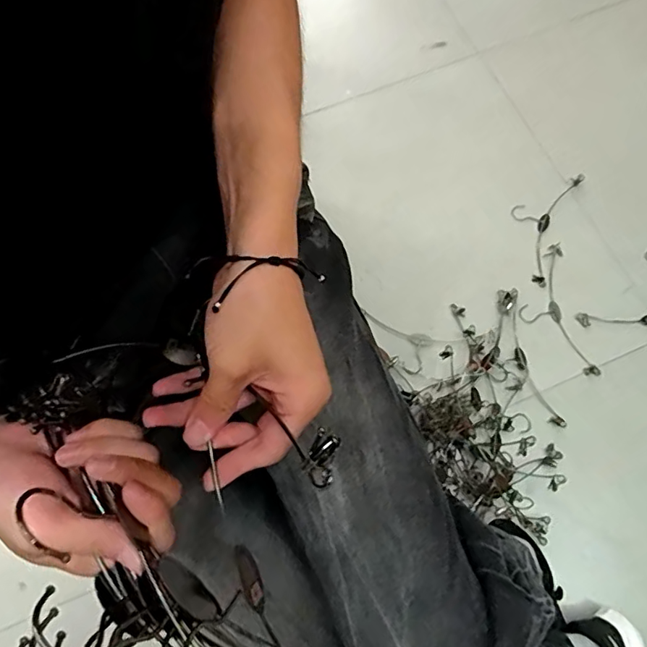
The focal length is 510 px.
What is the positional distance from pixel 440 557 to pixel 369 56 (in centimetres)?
109.6

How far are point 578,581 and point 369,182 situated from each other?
0.81 metres

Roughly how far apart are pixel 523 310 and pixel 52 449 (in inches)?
34.12

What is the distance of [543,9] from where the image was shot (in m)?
1.21

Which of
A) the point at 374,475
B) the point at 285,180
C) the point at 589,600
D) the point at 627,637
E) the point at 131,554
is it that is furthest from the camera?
the point at 589,600

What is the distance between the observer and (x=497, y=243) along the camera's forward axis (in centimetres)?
101.7

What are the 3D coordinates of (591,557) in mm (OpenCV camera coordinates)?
(450, 392, 820)

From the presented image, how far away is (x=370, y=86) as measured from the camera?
3.686 ft

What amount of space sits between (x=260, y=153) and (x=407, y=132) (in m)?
0.84

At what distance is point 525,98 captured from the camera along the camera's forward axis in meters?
1.13

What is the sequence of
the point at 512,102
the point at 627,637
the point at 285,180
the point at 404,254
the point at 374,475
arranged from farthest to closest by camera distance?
the point at 512,102 > the point at 404,254 > the point at 627,637 > the point at 374,475 > the point at 285,180

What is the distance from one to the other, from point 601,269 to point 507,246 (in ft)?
0.61

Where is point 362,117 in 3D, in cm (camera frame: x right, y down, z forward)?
(8.3, -42.9, 107.4)

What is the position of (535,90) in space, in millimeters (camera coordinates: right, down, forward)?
(476, -521, 1129)

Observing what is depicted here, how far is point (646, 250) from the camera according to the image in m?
1.01

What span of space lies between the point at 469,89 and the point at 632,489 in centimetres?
88.8

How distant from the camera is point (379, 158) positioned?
41.29 inches

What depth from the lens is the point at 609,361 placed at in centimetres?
92.4

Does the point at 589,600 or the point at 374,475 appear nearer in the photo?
the point at 374,475

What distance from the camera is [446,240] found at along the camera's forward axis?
1.02 metres

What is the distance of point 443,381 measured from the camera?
0.92 m

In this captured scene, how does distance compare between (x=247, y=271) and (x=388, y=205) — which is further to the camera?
(x=388, y=205)
